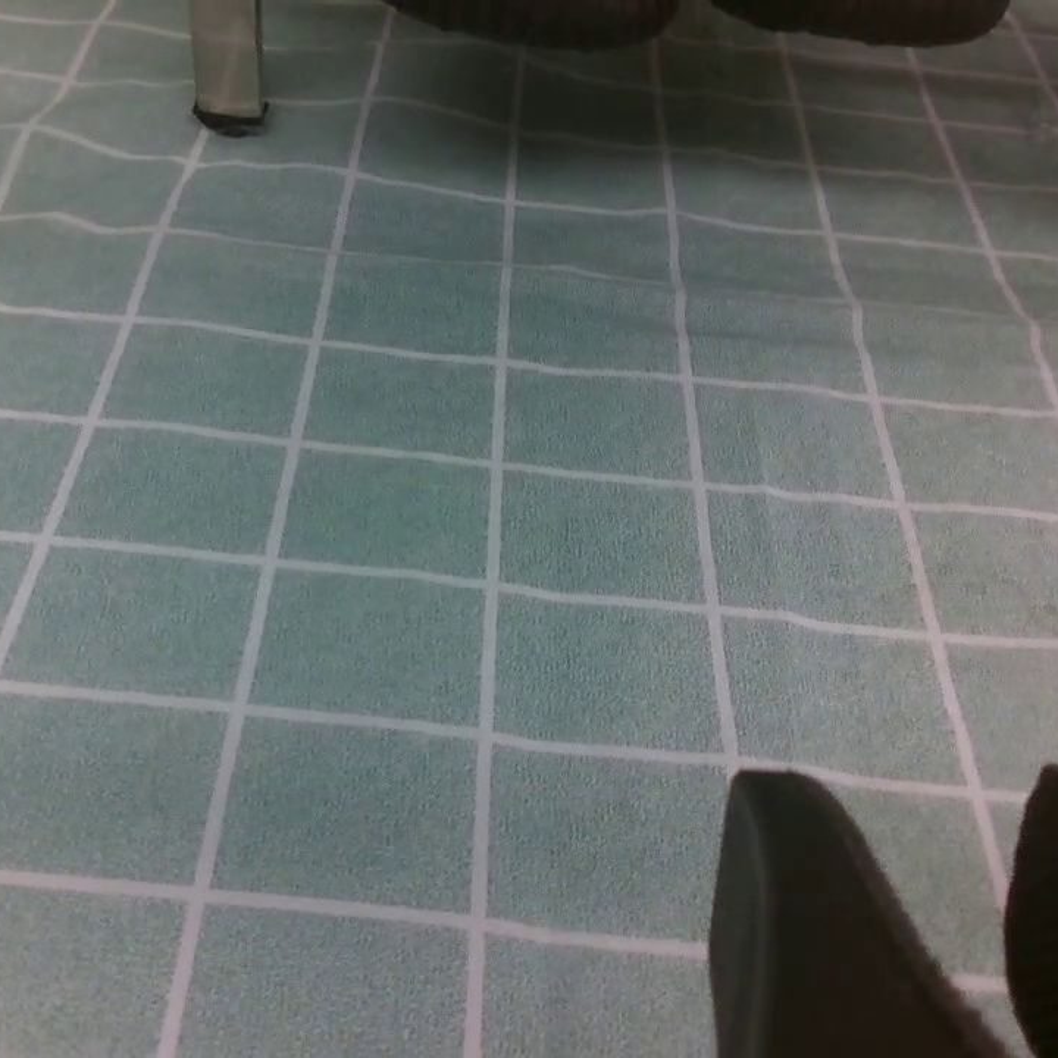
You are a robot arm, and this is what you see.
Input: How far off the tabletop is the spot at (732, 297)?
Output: ~0.0 centimeters
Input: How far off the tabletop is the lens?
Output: ~19.9 centimeters
